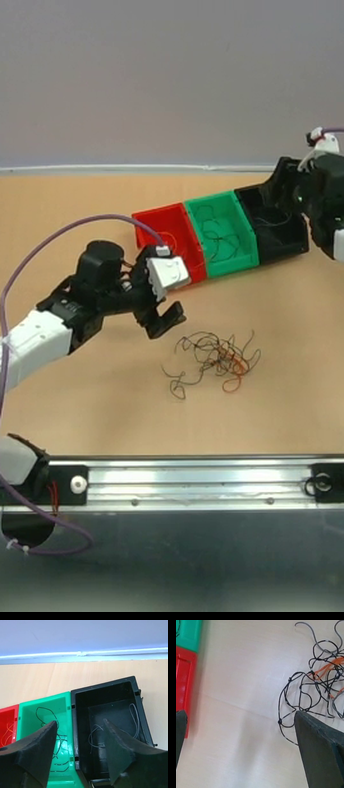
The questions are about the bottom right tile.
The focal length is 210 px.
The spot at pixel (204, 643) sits 318 millimeters from the camera.
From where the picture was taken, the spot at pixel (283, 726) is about 279 millimeters away.
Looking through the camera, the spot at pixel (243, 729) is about 288 millimeters away.
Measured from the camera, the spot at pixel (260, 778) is 274 millimeters away.
